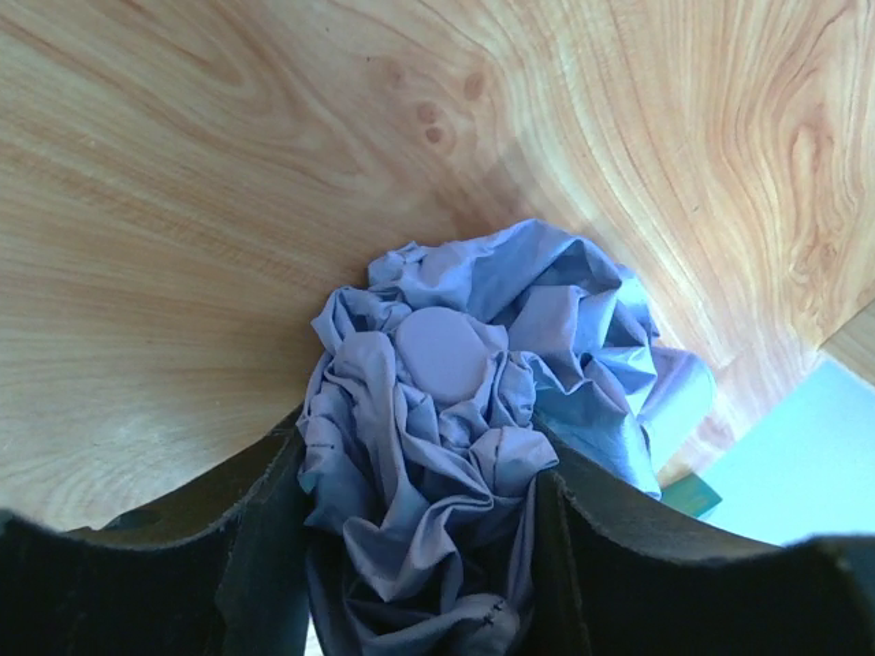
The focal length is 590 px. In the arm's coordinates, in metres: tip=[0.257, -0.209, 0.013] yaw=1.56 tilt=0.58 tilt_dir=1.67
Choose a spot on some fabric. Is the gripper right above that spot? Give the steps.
Fabric: at (496, 331)
Going straight down, the gripper lands at: (385, 369)
Error right in the picture ~ 0.010 m
Error up in the picture ~ 0.035 m
Picture right, in the arm's axes = (cos(yaw), sin(yaw)) = (cos(1.56), sin(1.56)) = (0.011, 1.000)
Picture up, in the arm's axes = (-sin(yaw), cos(yaw)) = (-1.000, 0.011)
Move = error right * picture right + error up * picture up = 0.010 * (0.011, 1.000) + 0.035 * (-1.000, 0.011) = (-0.035, 0.010) m
New position = tip + move = (0.257, -0.209) + (-0.035, 0.010) = (0.222, -0.199) m
Length of the move = sqrt((-0.035)**2 + 0.010**2) = 0.036 m
Lined up (within 0.02 m)? 0.036 >= 0.02, so no
